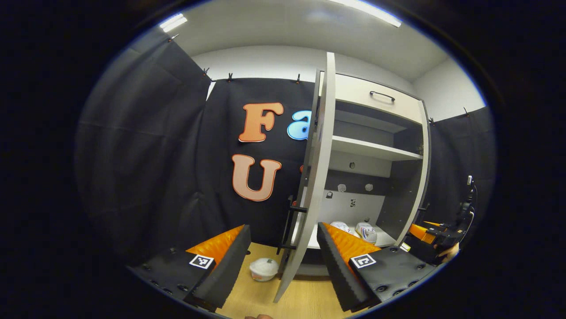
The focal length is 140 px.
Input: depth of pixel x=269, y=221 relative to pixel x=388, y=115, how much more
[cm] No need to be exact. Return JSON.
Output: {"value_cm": 42}
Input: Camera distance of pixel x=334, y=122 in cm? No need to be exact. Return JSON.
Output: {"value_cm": 68}
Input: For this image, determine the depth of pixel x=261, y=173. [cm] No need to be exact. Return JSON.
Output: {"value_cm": 84}
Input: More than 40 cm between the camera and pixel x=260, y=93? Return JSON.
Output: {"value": true}
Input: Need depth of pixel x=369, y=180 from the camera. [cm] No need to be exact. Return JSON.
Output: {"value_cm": 67}
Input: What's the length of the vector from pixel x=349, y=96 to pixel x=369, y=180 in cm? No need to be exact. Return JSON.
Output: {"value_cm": 51}
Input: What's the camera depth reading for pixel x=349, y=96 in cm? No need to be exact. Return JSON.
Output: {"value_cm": 43}
